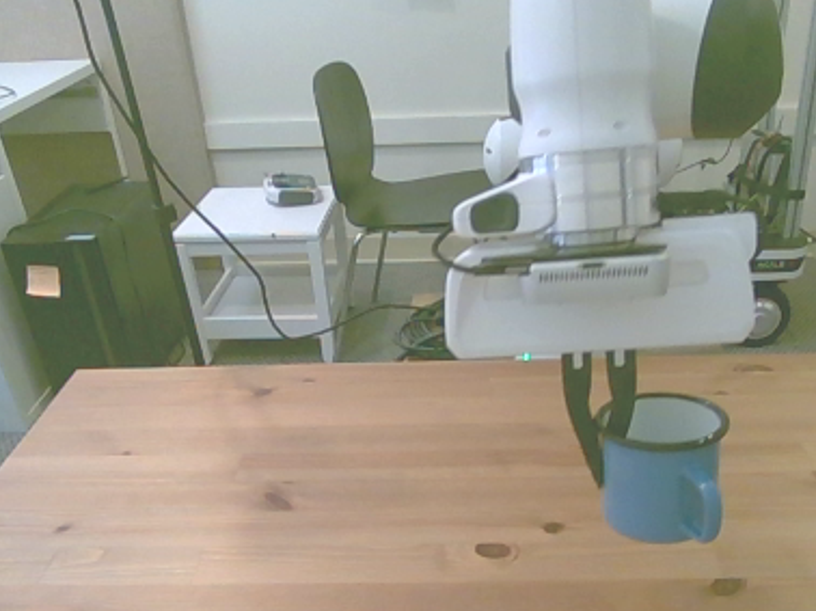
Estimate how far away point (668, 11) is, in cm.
54.3
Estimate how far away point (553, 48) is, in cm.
47.9
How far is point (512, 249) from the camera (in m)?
0.528
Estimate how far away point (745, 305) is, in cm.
52.7
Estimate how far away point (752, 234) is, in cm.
52.8
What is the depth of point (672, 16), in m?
0.541
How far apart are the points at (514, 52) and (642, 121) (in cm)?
8.6
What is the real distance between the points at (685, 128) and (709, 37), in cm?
5.8
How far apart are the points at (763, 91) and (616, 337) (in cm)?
18.4
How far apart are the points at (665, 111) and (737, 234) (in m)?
0.105
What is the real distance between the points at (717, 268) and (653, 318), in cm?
4.9
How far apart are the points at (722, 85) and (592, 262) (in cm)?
14.1
